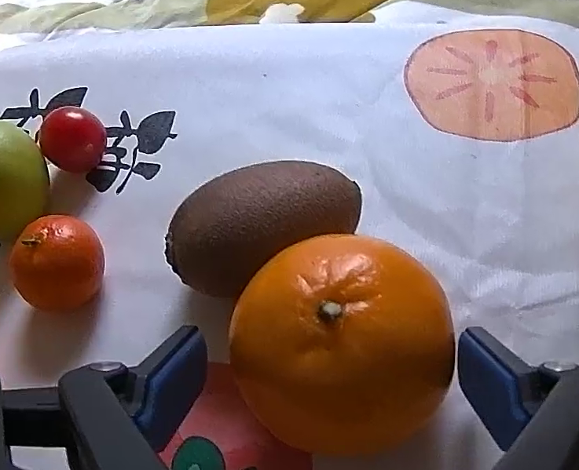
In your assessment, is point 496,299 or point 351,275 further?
point 496,299

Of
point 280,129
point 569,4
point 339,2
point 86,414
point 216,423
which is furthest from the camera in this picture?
point 339,2

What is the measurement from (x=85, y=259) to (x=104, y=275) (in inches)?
0.74

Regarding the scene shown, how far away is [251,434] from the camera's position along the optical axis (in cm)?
17.3

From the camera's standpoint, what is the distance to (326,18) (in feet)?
2.045

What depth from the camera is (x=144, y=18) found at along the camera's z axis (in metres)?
0.723

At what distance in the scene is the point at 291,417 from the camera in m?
0.125

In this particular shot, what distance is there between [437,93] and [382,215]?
2.78 inches

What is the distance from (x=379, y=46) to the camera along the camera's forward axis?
0.274 metres

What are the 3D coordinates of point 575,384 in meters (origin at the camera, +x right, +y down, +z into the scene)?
(0.046, 0.025, 0.086)

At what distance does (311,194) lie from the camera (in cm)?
18.3

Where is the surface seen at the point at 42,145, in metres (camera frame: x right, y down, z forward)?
(-0.113, -0.039, 0.248)

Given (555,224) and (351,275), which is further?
(555,224)

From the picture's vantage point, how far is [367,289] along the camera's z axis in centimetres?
12.5

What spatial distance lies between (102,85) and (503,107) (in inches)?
8.13

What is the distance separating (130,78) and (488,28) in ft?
0.619

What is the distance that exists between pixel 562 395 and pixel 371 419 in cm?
4.9

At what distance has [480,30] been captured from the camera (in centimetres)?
27.0

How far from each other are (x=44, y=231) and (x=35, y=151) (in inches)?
2.08

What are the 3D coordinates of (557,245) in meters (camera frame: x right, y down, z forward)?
(0.093, 0.004, 0.189)

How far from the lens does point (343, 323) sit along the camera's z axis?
121 millimetres

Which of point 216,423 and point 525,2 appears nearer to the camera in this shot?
point 216,423

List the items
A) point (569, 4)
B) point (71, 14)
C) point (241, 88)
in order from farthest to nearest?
point (71, 14)
point (569, 4)
point (241, 88)
